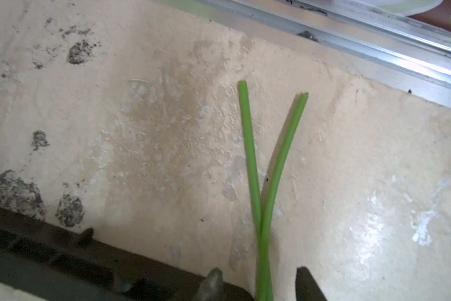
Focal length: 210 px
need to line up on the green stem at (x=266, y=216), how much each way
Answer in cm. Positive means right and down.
(0.4, -0.7)

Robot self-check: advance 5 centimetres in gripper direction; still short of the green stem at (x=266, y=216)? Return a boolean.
False

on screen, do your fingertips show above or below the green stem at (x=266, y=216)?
Below

